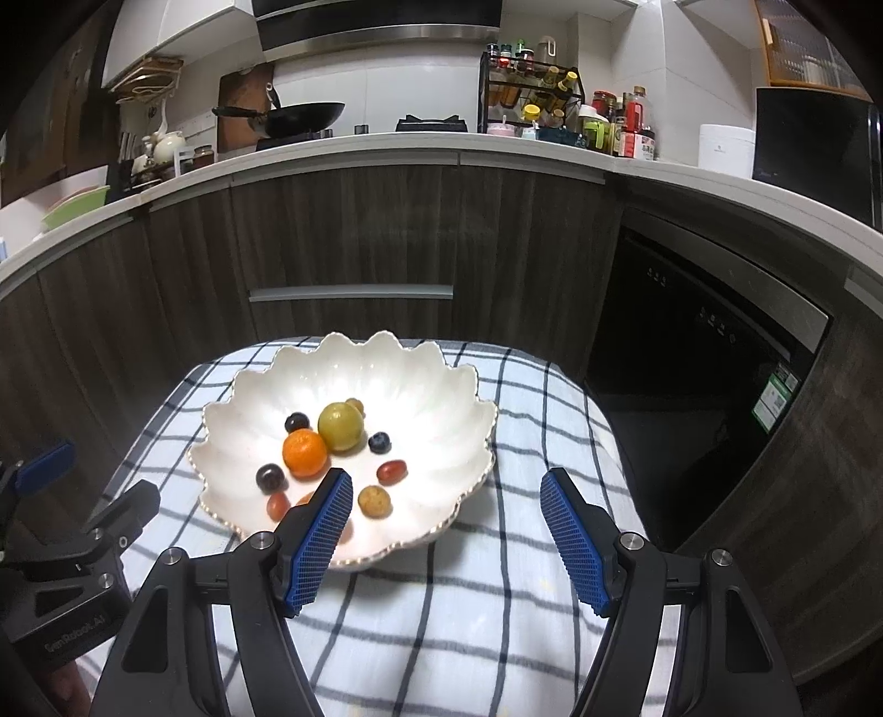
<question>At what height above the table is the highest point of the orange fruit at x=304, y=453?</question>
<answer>4.5cm</answer>
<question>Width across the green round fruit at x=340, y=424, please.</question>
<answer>4.3cm</answer>
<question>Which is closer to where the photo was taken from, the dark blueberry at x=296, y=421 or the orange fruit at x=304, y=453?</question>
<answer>The orange fruit</answer>
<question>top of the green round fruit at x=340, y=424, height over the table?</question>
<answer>5.1cm</answer>
